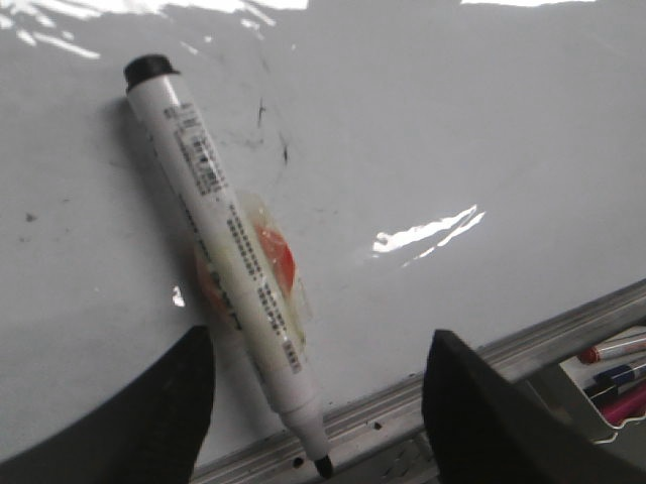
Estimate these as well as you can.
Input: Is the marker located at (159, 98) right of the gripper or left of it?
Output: Left.
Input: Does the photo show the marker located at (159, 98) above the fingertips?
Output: Yes.
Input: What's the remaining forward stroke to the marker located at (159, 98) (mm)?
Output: ~45 mm.
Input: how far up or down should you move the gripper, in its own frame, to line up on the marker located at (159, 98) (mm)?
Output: Up 55 mm.
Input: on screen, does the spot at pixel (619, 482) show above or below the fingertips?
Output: Below.
